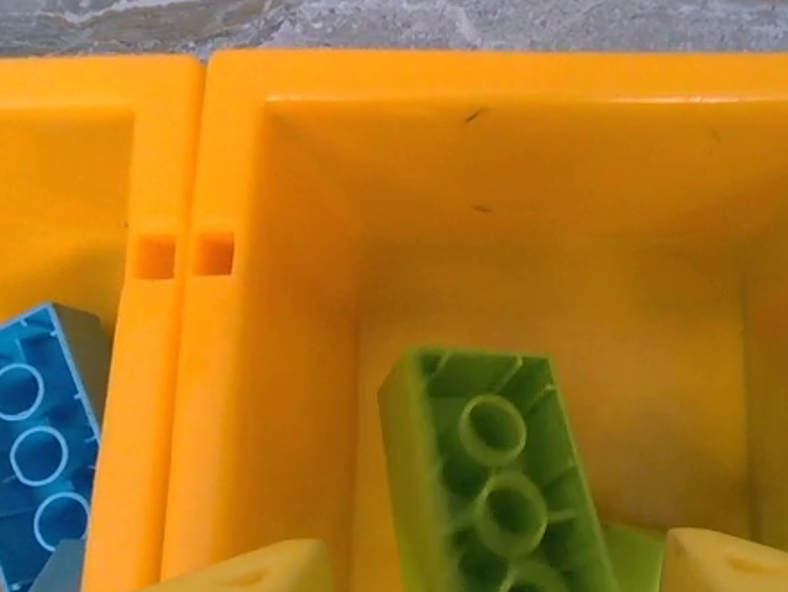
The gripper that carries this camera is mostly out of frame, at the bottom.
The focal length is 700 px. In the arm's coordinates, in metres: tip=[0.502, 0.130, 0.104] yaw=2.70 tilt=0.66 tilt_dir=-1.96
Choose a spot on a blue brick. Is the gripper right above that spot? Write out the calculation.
Blue brick: at (18, 387)
Where the gripper would land: (509, 519)
Gap right in the image ≈ -0.112 m
Gap up in the image ≈ 0.032 m
Image right, in the arm's axes = (cos(yaw), sin(yaw)) = (cos(2.70), sin(2.70)) = (-0.904, 0.427)
Image up, in the arm's axes = (-sin(yaw), cos(yaw)) = (-0.427, -0.904)
Move = gap right × image right + gap up × image up = -0.112 × (-0.904, 0.427) + 0.032 × (-0.427, -0.904) = (0.088, -0.077) m
Target = tip + move = (0.502, 0.130) + (0.088, -0.077) = (0.590, 0.053) m
Distance to move = √(0.088² + (-0.077)²) = 0.117 m
Lined up (within 0.02 m)? 0.117 ≥ 0.02, so no
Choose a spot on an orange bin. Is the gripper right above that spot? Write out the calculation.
Orange bin: at (729, 244)
Where the gripper would land: (509, 519)
Gap right in the image ≈ 0.055 m
Gap up in the image ≈ 0.064 m
Image right, in the arm's axes = (cos(yaw), sin(yaw)) = (cos(2.70), sin(2.70)) = (-0.904, 0.427)
Image up, in the arm's axes = (-sin(yaw), cos(yaw)) = (-0.427, -0.904)
Move = gap right × image right + gap up × image up = 0.055 × (-0.904, 0.427) + 0.064 × (-0.427, -0.904) = (-0.077, -0.034) m
Target = tip + move = (0.502, 0.130) + (-0.077, -0.034) = (0.425, 0.096) m
Distance to move = √((-0.077)² + (-0.034)²) = 0.084 m
Lined up (within 0.02 m)? 0.084 ≥ 0.02, so no
